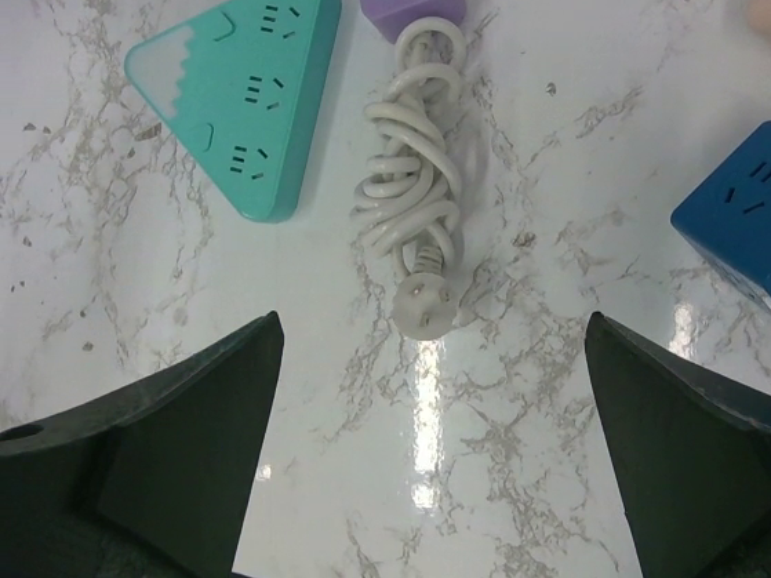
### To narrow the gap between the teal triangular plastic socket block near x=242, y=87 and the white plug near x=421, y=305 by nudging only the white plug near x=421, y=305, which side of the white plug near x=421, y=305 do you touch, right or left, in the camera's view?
Right

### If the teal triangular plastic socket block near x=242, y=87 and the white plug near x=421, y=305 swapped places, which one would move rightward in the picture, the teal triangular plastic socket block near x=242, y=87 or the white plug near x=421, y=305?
The teal triangular plastic socket block

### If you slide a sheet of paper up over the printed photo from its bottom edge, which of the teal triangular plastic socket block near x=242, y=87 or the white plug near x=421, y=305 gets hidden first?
The white plug

